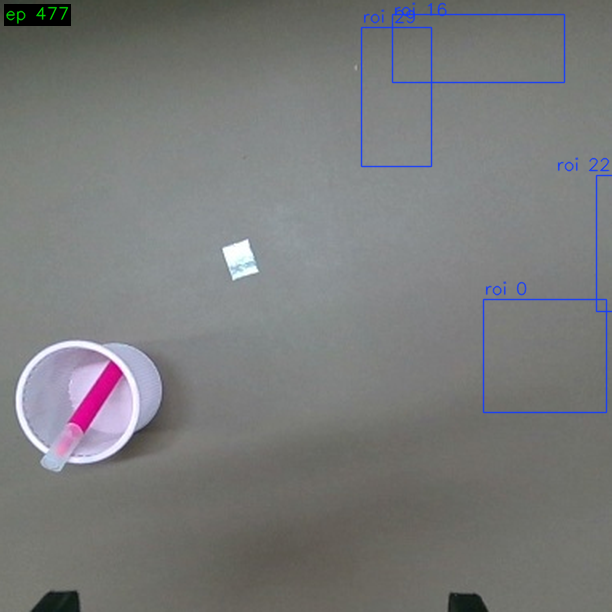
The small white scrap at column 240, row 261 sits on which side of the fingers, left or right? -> left
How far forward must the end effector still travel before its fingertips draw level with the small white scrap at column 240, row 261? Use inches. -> 15.0
